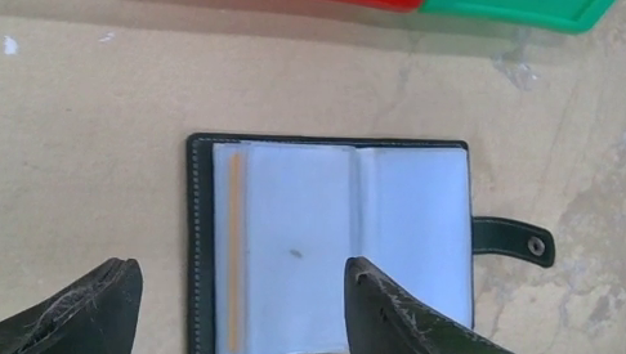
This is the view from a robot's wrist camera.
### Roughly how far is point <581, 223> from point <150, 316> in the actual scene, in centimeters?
About 27.4 cm.

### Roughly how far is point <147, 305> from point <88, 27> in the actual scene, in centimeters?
About 11.6 cm.

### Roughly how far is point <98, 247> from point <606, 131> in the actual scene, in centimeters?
About 32.6 cm.

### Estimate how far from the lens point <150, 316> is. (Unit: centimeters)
About 22.5 cm.

